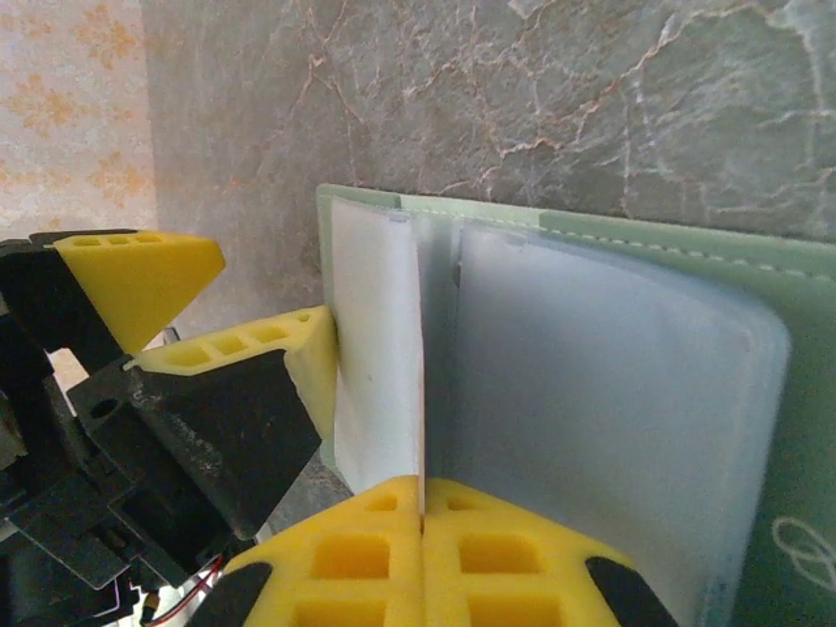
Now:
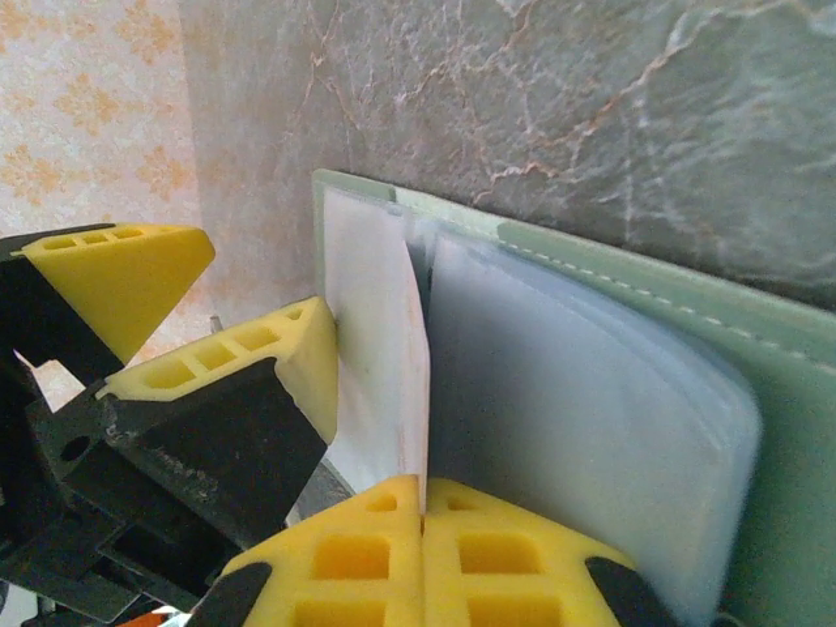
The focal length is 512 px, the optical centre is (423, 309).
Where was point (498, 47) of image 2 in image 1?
[510, 44]
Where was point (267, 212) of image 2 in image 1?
[246, 210]
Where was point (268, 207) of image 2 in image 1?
[248, 205]
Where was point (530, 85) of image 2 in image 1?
[540, 74]
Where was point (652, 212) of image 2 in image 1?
[647, 168]
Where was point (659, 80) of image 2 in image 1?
[652, 65]
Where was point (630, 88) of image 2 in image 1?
[628, 72]
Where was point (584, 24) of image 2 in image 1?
[589, 23]
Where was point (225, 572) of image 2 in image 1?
on the gripper
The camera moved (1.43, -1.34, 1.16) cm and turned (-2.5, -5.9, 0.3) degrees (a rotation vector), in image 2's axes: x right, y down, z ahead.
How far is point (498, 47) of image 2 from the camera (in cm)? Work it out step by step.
In image 1: (510, 44)
Lens distortion: small
Without the rotation = (510, 44) rotated by (2.5, 5.9, -0.3) degrees = (567, 8)
Parallax in x = 567 - 498 = 69 px
Pixels from centre = 567 - 423 = 144 px
Depth = (focal length · move right - pixels from centre · move ahead) / parallax = (512 · 1.43 - 144 · 1.16) / 69 = (732.16 - 167.04) / 69 = 565.12 / 69 = 8.2 cm
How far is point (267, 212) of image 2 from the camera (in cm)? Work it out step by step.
In image 1: (246, 210)
Lens distortion: small
Without the rotation = (246, 210) rotated by (2.5, 5.9, -0.3) degrees = (301, 191)
Parallax in x = 301 - 267 = 34 px
Pixels from centre = 301 - 423 = -122 px
Depth = (focal length · move right - pixels from centre · move ahead) / parallax = (512 · 1.43 - (-122) · 1.16) / 34 = (732.16 - (-141.52)) / 34 = 873.68 / 34 = 25.7 cm
